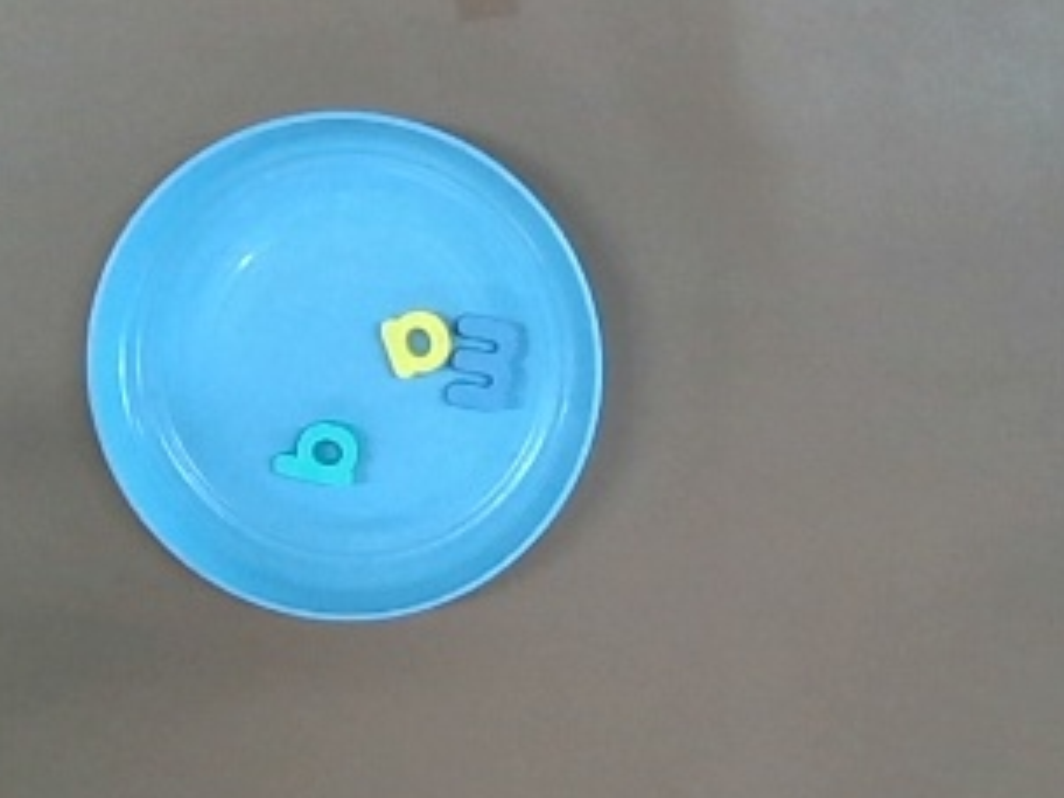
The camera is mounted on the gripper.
Wider than 8 centimeters? I mean the blue plate @ (337,488). Reply YES or NO.
YES
